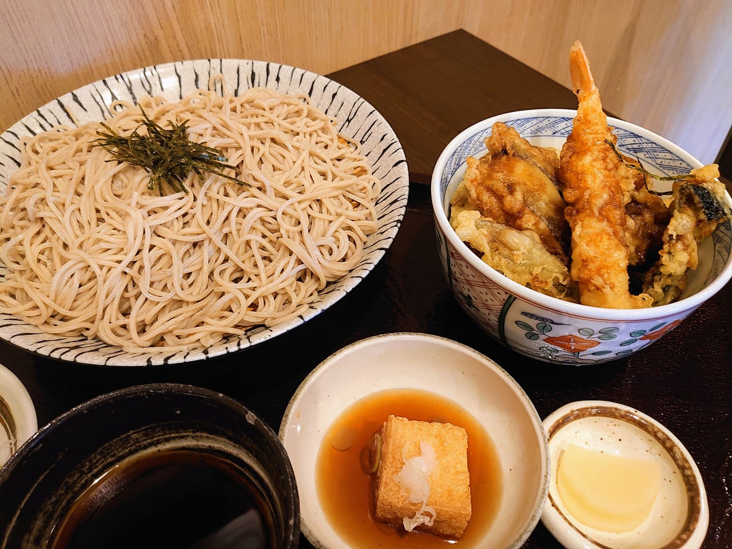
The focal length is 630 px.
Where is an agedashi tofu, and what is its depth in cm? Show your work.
Location: (423, 476)
Opposite edges: (408, 420), (436, 533)
Size in pixels = √((436 − 408)² + (533 − 420)²) = 116 px
True size ≈ 4.8 cm
Depth = focal length × true size ÷ size in pixels = 630 × 4.8 ÷ 116 = 26.1 cm
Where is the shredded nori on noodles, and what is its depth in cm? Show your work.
Location: (164, 154)
Opposite edges: (96, 133), (246, 183)
Size in pixels = √((246 − 96)² + (183 − 133)²) = 158 px
True size ≈ 8.7 cm
Depth = focal length × true size ÷ size in pixels = 630 × 8.7 ÷ 158 = 34.7 cm
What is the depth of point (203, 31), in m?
0.456
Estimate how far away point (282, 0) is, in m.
0.465
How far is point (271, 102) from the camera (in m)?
0.423
